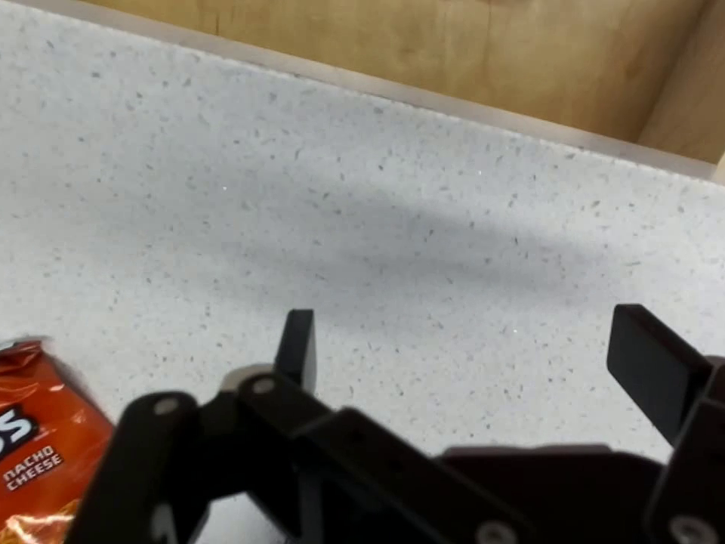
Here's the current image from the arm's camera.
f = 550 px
Measured from the camera, the spot at x=252, y=115 is 20 centimetres away.
The depth of the spot at x=550, y=190 is 21 centimetres.
The 3D distance between the spot at x=454, y=389 and the speckled countertop at x=98, y=190 comes to 18 centimetres.
Comparing how far the spot at x=585, y=90 and the spot at x=521, y=437 are from the camera, the nearer is the spot at x=521, y=437.
The straight-line distance between the spot at x=207, y=228 and the spot at x=521, y=437 is 18 centimetres.
The direct distance between the spot at x=550, y=190 and the spot at x=252, y=115 works out to 11 centimetres.
The camera sees the speckled countertop at x=98, y=190 at a depth of 22 centimetres.
The z-distance from the camera to the spot at x=207, y=228 is 23 centimetres.
